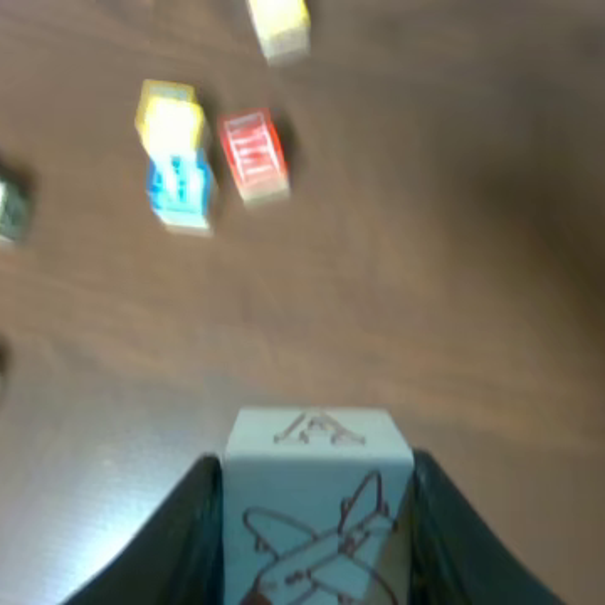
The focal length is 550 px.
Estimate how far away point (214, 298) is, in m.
0.329
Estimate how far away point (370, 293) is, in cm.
32.8
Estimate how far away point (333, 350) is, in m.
0.324
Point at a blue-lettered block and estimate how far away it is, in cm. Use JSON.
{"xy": [178, 177], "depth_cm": 30.6}
